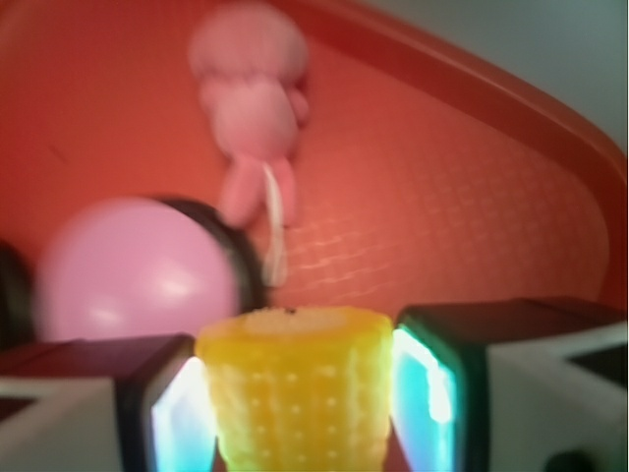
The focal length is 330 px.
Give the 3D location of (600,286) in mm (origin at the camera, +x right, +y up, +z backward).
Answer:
(134, -20, -131)

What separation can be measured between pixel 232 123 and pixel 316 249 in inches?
2.39

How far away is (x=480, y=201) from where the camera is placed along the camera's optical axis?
14.0 centimetres

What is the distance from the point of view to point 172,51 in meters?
0.16

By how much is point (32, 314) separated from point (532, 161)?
0.770 ft

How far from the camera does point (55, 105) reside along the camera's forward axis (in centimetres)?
15.7

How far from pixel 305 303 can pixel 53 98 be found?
166 mm

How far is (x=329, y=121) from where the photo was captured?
148mm

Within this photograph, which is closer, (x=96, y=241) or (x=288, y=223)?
(x=96, y=241)

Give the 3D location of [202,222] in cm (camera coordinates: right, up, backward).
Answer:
(-3.3, 0.6, -11.2)

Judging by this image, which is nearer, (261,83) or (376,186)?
(261,83)

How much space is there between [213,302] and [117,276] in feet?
0.11

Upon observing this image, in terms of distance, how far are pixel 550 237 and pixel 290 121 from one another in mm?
123

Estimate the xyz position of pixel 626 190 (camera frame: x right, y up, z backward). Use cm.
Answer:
(14.4, 2.2, -12.6)

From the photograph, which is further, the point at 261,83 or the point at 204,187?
the point at 204,187

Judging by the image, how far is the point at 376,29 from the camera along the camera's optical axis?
0.465 feet

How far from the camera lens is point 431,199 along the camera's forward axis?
0.14 meters

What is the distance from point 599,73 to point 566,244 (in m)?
0.09

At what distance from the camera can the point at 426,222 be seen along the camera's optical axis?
140 mm

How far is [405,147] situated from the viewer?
0.476 feet

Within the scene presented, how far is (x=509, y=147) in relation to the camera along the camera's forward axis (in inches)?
5.63
